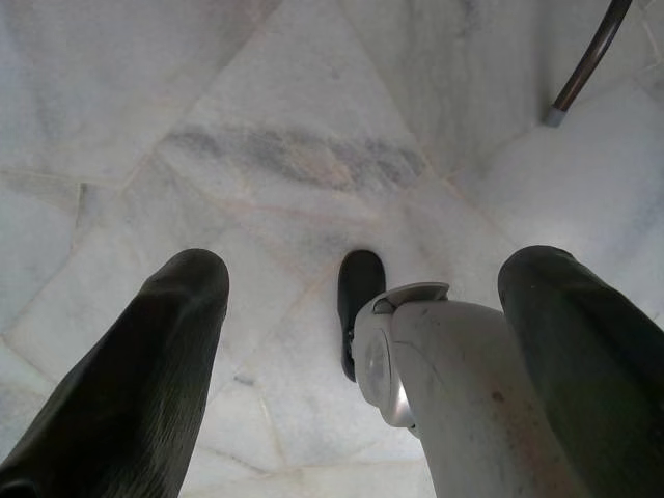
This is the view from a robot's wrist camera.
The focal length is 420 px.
| the spot at (580, 115) observed depth | 60 cm |
| camera depth of the spot at (52, 175) | 61 cm |
| nearest pick (the spot at (313, 141), the spot at (566, 267)) | the spot at (566, 267) |
| 3D dist the spot at (313, 141) to the spot at (189, 162) | 18 cm |
| distance between the spot at (575, 105) and the spot at (52, 175) | 76 cm |
